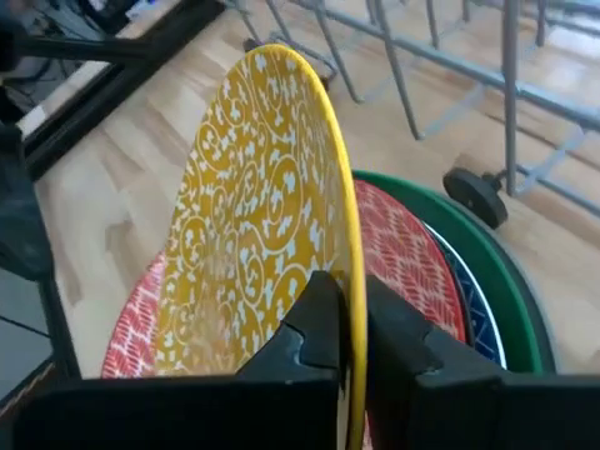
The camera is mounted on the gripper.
(1) Say how much deeper pixel 435,160 sits than the blue-patterned plate at 473,300.
Solution: by 3.8 inches
(2) Work out which of pixel 586,271 and pixel 543,63 is closer to the camera.
Solution: Pixel 586,271, it seems.
(3) Checking: how far is the red plate at 406,255 from the blue-patterned plate at 473,300?
Solution: 1.5 inches
(4) In three-dimensional space, how far apart are pixel 118,365 and pixel 543,63?
Solution: It's about 13.8 inches.
(5) which one closer to camera, pixel 118,365 or the red plate at 406,255?
Solution: Looks like the red plate at 406,255.
(6) Need depth of pixel 183,60 from the camera.
Solution: Roughly 21.4 inches from the viewpoint.
